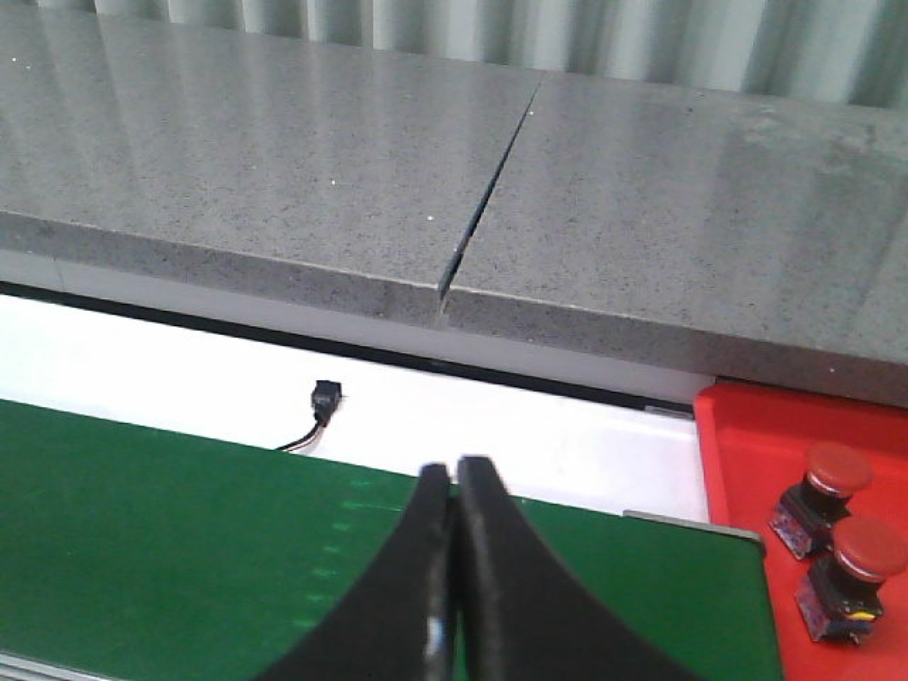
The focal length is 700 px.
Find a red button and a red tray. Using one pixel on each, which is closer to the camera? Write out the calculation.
Red button: at (871, 552), depth ≈ 37.8 cm
Red tray: at (758, 432), depth ≈ 55.1 cm
Compare the depths: 37.8 < 55.1
Closer: red button
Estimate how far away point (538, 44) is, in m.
1.026
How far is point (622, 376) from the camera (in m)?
0.565
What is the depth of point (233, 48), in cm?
101.8
